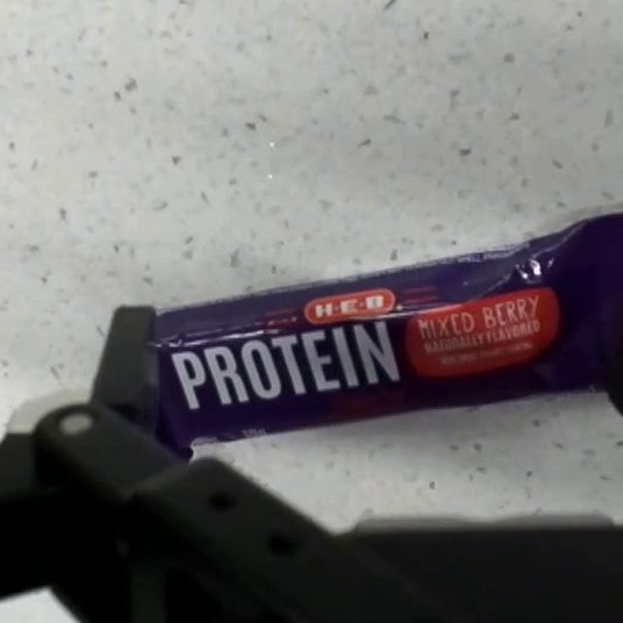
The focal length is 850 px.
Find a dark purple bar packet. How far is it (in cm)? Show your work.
Pixel: (477, 327)
Edge pixels: (404, 267), (435, 407)
Size in the image = √((435 - 404)² + (407 - 267)²) = 143 px
Physical size ≈ 3.5 cm
Distance from the camera = focal length · physical size / size in the image = 850 · 3.5 / 143 = 20.8 cm
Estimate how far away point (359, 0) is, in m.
0.189
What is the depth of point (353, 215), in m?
0.212
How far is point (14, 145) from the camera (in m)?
0.221
